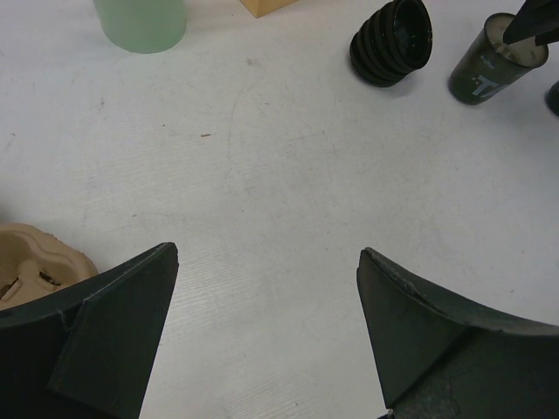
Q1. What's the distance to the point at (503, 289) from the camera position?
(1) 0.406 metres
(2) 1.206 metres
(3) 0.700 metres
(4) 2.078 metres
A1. 1

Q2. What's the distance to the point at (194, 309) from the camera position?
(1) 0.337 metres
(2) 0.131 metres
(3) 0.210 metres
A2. 1

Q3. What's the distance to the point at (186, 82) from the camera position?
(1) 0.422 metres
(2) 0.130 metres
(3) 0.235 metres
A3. 1

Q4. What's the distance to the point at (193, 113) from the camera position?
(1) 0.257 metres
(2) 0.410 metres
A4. 2

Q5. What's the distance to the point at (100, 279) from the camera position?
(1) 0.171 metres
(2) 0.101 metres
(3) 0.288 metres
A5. 2

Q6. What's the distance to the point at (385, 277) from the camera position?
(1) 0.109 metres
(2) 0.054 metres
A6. 1

